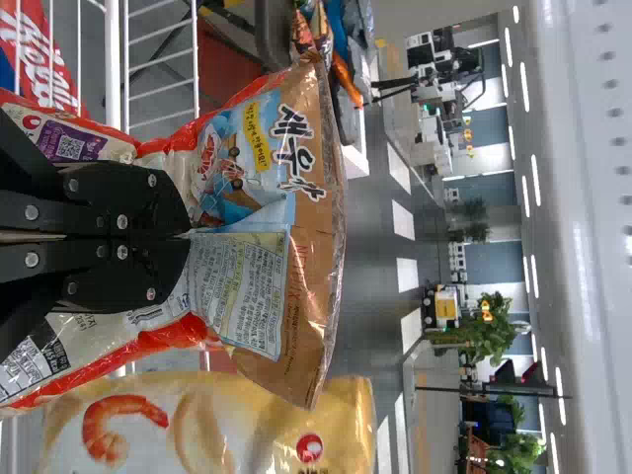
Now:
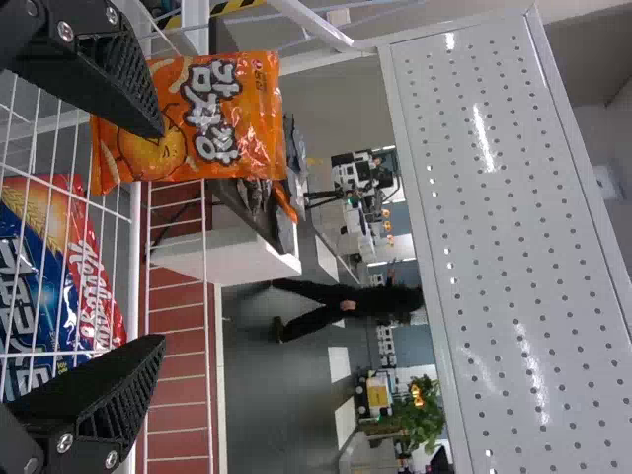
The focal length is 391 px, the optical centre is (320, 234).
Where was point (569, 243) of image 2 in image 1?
out of view
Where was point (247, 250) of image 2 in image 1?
hidden
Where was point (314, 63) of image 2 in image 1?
out of view
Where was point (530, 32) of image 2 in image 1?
out of view
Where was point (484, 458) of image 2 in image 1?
out of view
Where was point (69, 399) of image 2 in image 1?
on the gripper
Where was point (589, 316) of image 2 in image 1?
out of view
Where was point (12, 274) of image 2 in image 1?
out of view
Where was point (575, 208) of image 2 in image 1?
out of view
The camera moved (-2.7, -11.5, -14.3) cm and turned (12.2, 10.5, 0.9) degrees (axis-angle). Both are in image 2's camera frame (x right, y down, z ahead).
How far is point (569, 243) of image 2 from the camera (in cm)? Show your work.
In image 1: out of view, so can't triangulate
Estimated depth ~ 38.9 cm
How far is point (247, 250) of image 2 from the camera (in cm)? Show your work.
In image 1: hidden, so can't triangulate
Estimated depth ~ 189.8 cm
